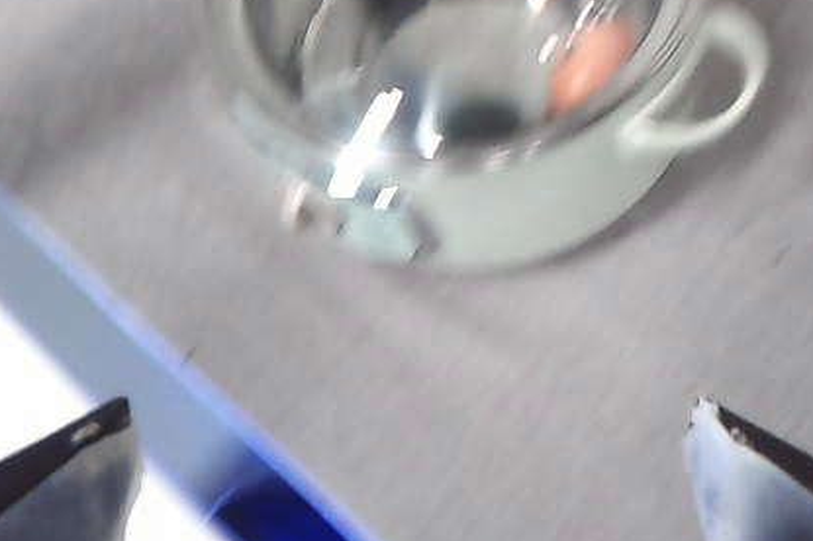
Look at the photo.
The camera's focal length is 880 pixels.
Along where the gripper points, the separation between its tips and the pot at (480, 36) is 43.1 cm.
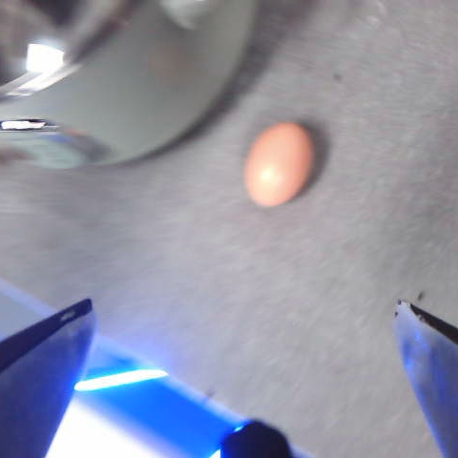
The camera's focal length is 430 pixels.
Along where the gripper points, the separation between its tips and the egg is 17.0 cm.
